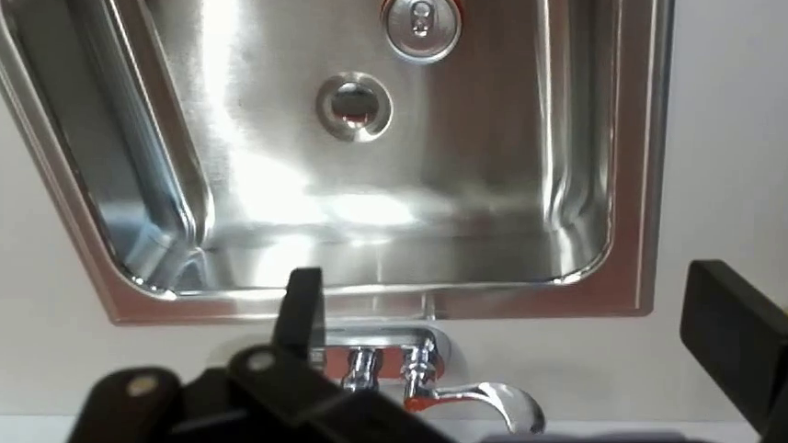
**Question:** With y pointing up, when moving the mouse from the faucet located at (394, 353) to the drain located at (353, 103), is the vertical offset negative or positive?
A. negative
B. positive
**Answer:** B

**Question:** If you pan a magnifier upward starting at the photo's bottom edge, which of the drain or the faucet does it pass over first?
A. the faucet
B. the drain
**Answer:** A

